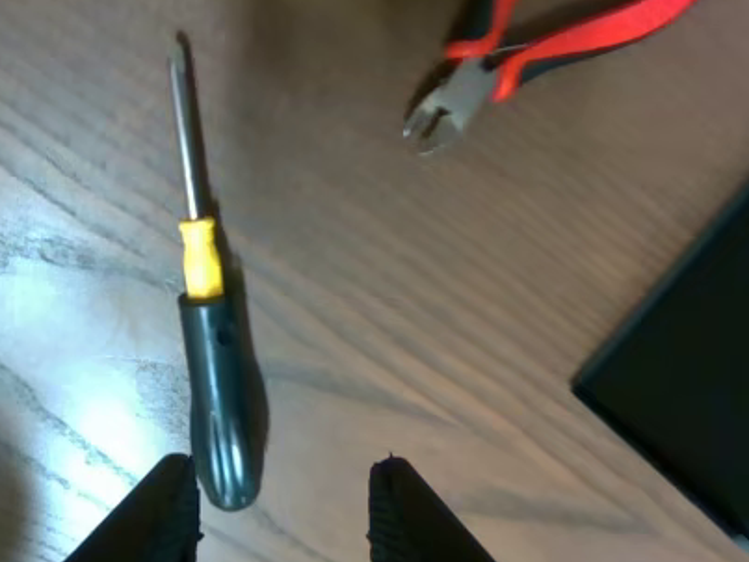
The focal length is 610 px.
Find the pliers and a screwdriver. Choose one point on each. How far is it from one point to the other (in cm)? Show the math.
Pliers: at (484, 69), depth ≈ 17.8 cm
Screwdriver: at (216, 350), depth ≈ 18.1 cm
Difference in the image plane ≈ 11.5 cm
Depth difference = 18.1 − 17.8 = 0.3 cm
Distance = √(difference in the image plane² + depth difference²) = √(11.5² + 0.3²) = 11.5 cm
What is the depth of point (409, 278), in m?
0.203
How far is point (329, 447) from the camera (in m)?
0.219
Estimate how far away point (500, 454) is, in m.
0.230
